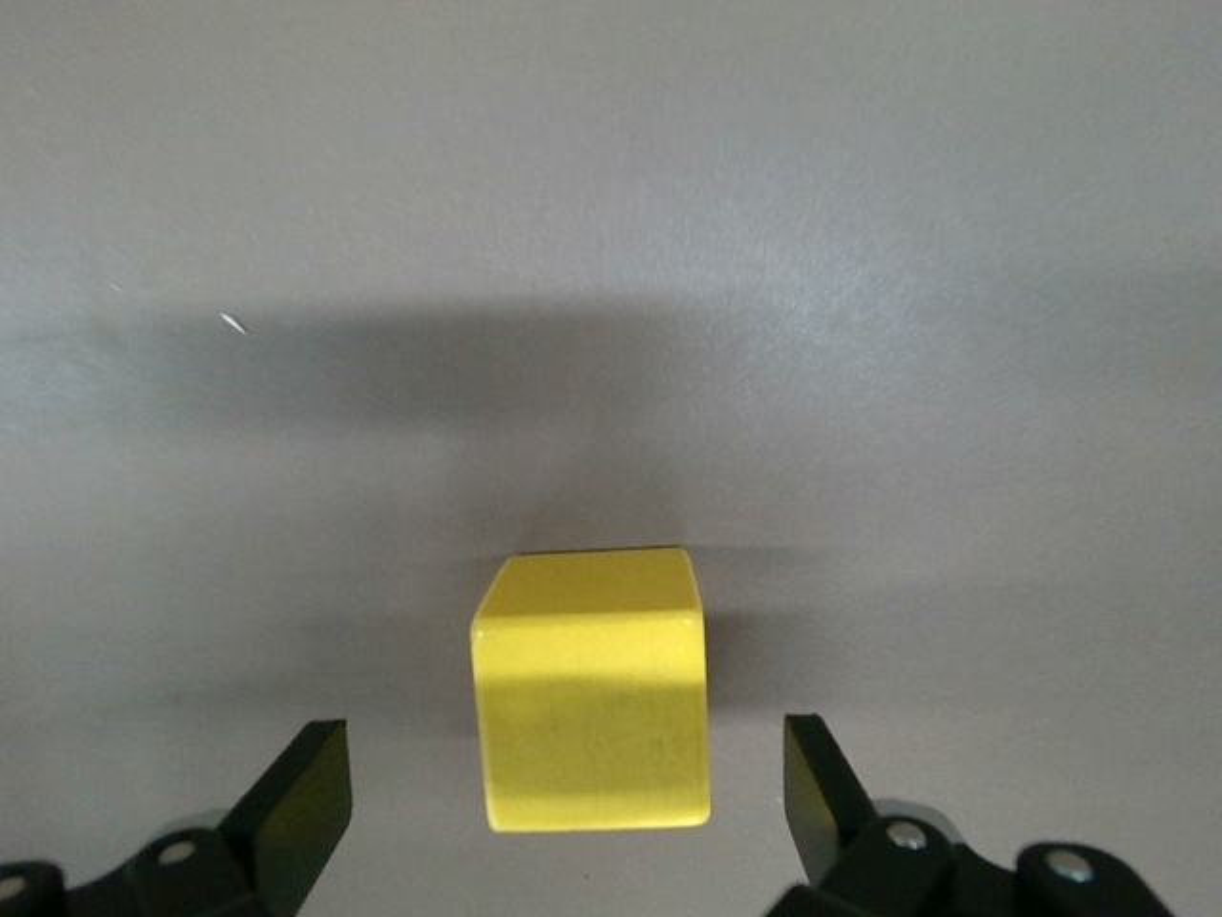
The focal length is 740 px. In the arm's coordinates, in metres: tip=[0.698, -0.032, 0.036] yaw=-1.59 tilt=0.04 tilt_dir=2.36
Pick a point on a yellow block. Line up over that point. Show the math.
Yellow block: at (590, 692)
Where the gripper would land: (566, 730)
Gap right in the picture ~ 0.006 m
Gap up in the picture ~ 0.011 m
Picture right, in the arm's axes = (cos(yaw), sin(yaw)) = (cos(-1.59), sin(-1.59)) = (-0.019, -1.000)
Picture up, in the arm's axes = (-sin(yaw), cos(yaw)) = (1.000, -0.019)
Move = gap right * picture right + gap up * picture up = 0.006 * (-0.019, -1.000) + 0.011 * (1.000, -0.019) = (0.011, -0.006) m
Goal = tip + move = (0.698, -0.032) + (0.011, -0.006) = (0.709, -0.038) m
Length of the move = sqrt(0.011**2 + (-0.006)**2) = 0.013 m
Lined up before the move (within 0.02 m)? 0.013 < 0.02, so yes
